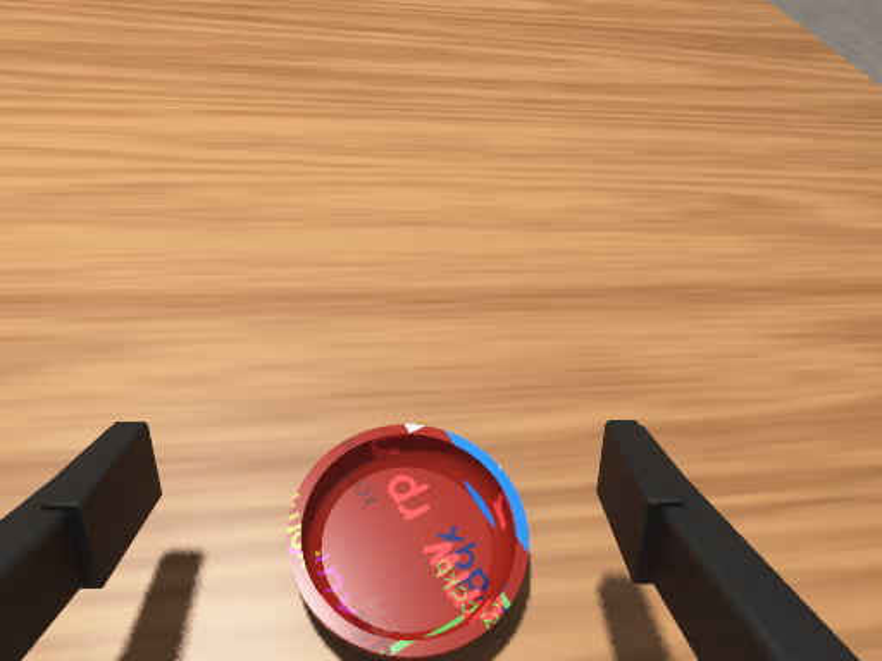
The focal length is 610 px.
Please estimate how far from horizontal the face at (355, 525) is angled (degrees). 0
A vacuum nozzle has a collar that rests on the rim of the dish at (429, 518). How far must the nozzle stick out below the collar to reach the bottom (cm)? 1
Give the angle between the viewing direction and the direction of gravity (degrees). 43
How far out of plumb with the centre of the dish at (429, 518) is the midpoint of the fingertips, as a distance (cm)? 1
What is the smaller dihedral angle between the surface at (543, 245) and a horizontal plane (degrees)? 0
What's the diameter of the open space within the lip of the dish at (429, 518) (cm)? 5
